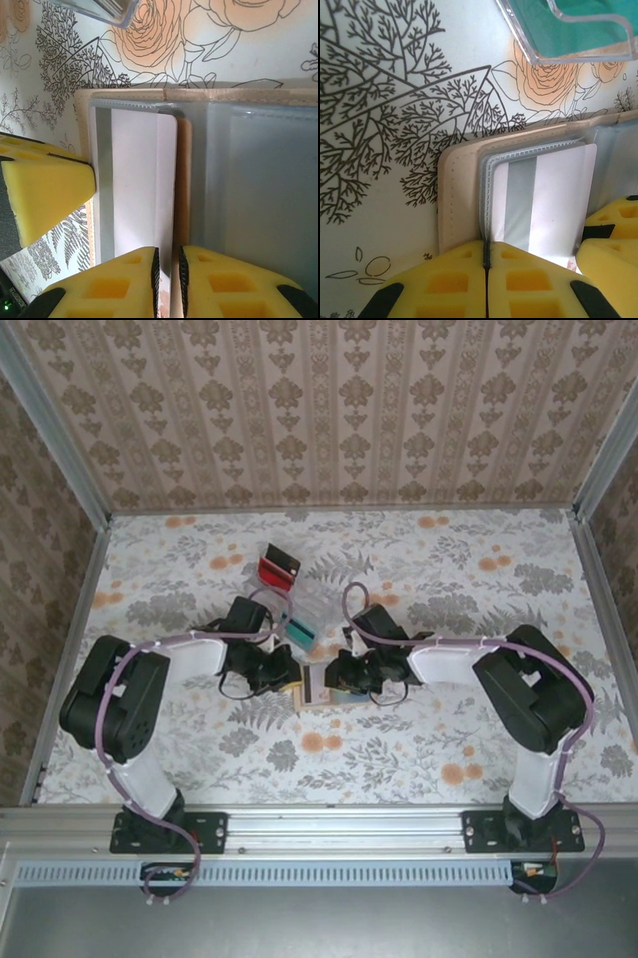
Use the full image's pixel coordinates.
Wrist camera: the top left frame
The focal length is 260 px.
Input: Find the difference in distance from the camera, the spot at pixel 87,262 versus the spot at pixel 93,293. A rough figure will do.
Output: 4 inches
Input: Quick one: how much further out is the spot at pixel 57,173 than the spot at pixel 180,39? A rough figure will do.
Output: 1 inch
Input: How far does the camera sit from the credit card at 137,179? A rough figure will do.
Output: 4 inches
Input: How far is it from the spot at pixel 161,21 over to the credit card at 137,179? A rough figure will do.
Output: 2 inches
Input: what is distance of the spot at pixel 185,111 to the camera
A rough figure will do.
Output: 3 inches
Input: Give me the depth of the spot at pixel 161,21. A rough figure will do.
Output: 3 inches
Input: From the camera, how far is the spot at pixel 99,279? A rough figure will do.
Output: 3 inches
